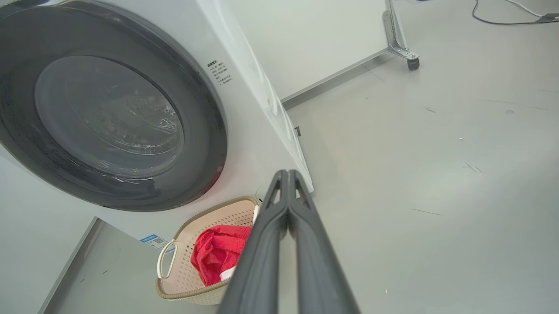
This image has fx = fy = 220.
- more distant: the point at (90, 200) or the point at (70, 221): the point at (70, 221)
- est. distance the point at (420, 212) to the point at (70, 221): 137.4cm
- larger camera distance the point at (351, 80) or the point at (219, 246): the point at (351, 80)
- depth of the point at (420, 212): 45.6cm
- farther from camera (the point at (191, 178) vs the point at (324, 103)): the point at (324, 103)
